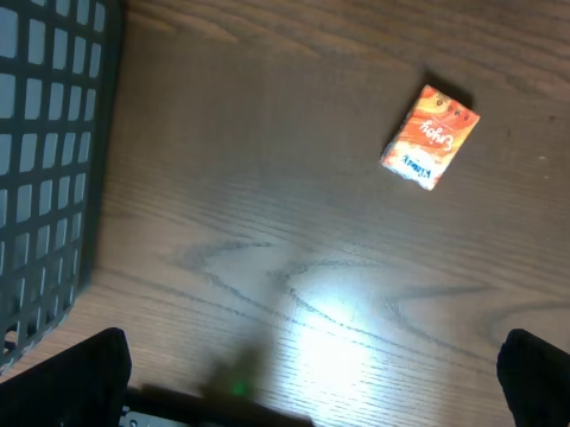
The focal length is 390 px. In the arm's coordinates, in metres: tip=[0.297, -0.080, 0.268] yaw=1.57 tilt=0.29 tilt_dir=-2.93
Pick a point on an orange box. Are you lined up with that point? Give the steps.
Orange box: at (441, 122)
Going straight down, the gripper lands at: (330, 199)
Offset right in the image ≈ 0.090 m
Offset up in the image ≈ 0.071 m
Image right, in the arm's axes = (cos(yaw), sin(yaw)) = (cos(1.57), sin(1.57)) = (0.001, 1.000)
Image up, in the arm's axes = (-sin(yaw), cos(yaw)) = (-1.000, 0.001)
Move = offset right * image right + offset up * image up = 0.090 * (0.001, 1.000) + 0.071 * (-1.000, 0.001) = (-0.071, 0.090) m
Target = tip + move = (0.297, -0.080) + (-0.071, 0.090) = (0.226, 0.010) m
Distance to move = sqrt((-0.071)^2 + 0.090^2) = 0.115 m
Lined up (within 0.02 m)? 0.115 >= 0.02, so no
